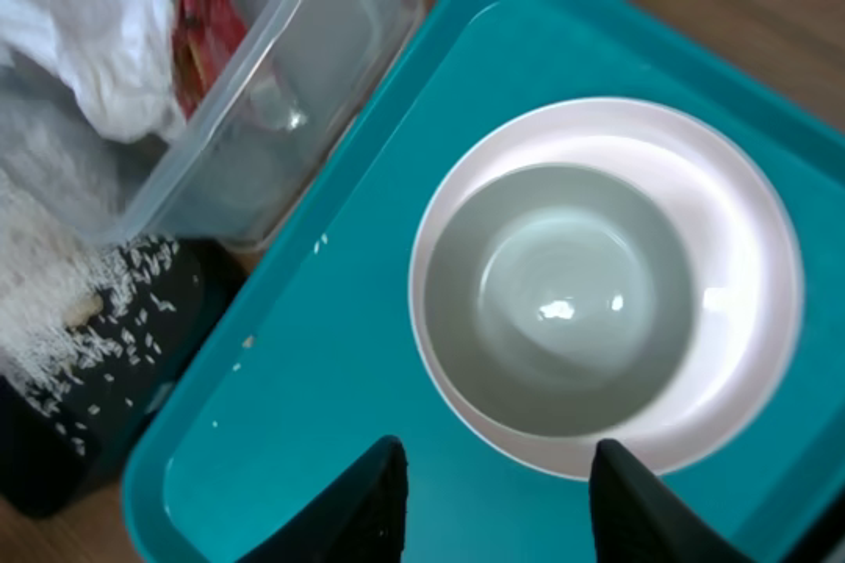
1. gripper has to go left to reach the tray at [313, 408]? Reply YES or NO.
YES
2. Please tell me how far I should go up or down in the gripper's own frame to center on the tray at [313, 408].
122 millimetres down
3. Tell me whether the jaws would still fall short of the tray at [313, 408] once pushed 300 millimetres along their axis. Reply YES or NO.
NO
